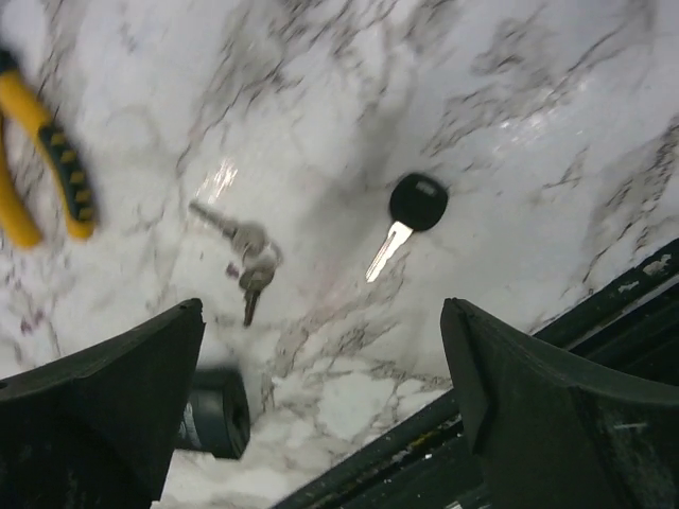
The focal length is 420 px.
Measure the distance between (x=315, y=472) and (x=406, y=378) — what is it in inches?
4.04

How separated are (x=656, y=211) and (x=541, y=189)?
0.055 meters

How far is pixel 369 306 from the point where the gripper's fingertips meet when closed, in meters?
0.086

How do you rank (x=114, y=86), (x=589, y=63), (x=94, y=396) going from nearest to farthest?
(x=94, y=396), (x=589, y=63), (x=114, y=86)

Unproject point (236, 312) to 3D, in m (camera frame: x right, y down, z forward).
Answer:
(-0.063, 0.032, 0.244)

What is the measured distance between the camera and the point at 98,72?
201mm

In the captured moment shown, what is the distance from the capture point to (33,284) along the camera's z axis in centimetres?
25.3

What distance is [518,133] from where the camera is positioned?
19.0 cm

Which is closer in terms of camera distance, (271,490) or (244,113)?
(244,113)

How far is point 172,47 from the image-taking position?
19.3cm

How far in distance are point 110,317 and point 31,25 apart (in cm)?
15.9

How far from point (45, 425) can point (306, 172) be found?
0.159 metres

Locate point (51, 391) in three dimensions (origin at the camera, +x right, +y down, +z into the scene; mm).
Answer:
(-53, 24, 74)

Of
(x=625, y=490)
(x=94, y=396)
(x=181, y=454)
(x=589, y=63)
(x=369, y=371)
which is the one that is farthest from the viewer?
(x=181, y=454)

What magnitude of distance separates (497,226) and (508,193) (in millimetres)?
17

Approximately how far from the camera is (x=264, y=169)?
0.688 ft

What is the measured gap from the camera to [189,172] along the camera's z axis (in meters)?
0.215

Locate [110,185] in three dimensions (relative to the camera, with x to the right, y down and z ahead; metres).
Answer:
(-0.125, -0.039, 0.223)

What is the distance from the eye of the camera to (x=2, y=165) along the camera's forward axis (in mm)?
220

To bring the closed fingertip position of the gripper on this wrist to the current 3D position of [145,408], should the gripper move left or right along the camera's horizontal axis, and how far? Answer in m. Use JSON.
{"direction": "left", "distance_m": 0.045}

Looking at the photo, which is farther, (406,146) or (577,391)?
(406,146)

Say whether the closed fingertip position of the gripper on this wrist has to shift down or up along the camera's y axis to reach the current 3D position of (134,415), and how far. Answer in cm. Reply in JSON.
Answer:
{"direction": "down", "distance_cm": 1.9}

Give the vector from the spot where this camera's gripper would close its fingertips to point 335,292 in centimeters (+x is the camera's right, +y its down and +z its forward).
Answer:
(0.2, 0.0, 8.2)

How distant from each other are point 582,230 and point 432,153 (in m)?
0.084

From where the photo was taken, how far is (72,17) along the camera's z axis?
19.3 cm

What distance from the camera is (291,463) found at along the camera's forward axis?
0.934 ft
